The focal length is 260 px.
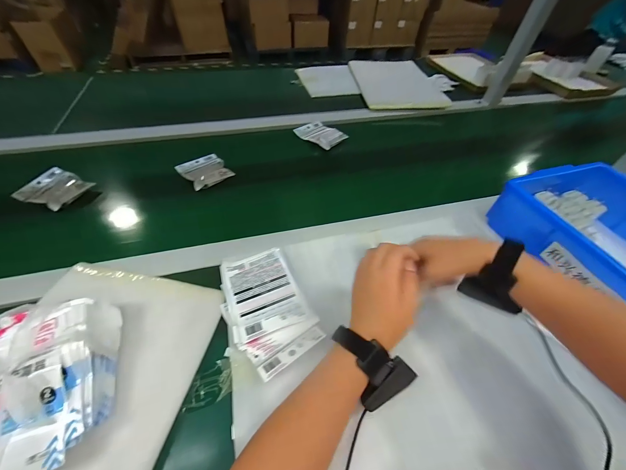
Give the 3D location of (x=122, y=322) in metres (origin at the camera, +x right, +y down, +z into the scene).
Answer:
(-0.268, 0.123, 0.372)

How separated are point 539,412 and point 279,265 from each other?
1.301 ft

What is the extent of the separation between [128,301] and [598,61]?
5.800 feet

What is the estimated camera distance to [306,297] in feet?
1.34

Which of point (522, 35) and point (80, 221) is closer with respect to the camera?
point (80, 221)

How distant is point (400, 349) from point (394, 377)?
0.198 ft

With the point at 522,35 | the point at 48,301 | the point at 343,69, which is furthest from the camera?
the point at 343,69

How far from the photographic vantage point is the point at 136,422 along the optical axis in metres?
0.31

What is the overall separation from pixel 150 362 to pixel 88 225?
46.8 centimetres

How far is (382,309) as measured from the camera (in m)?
0.30

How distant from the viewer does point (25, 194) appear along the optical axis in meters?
0.56

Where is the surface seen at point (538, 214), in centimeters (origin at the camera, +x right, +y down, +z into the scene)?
(35.8, -3.3, 41.9)

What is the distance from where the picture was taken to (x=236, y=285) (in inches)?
16.12

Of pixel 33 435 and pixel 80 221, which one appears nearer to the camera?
pixel 33 435

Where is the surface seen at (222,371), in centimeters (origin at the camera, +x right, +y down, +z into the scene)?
(-12.1, 18.2, 35.4)

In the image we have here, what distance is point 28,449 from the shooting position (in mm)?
263

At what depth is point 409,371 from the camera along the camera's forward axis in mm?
320

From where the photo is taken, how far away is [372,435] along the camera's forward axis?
309 millimetres

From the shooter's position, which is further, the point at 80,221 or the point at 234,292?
the point at 80,221

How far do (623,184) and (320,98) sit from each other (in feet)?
2.57

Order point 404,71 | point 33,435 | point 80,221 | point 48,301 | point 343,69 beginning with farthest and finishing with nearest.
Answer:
point 404,71 > point 343,69 > point 80,221 > point 48,301 > point 33,435

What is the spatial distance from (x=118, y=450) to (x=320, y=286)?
1.005 feet

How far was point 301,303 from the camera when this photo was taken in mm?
399
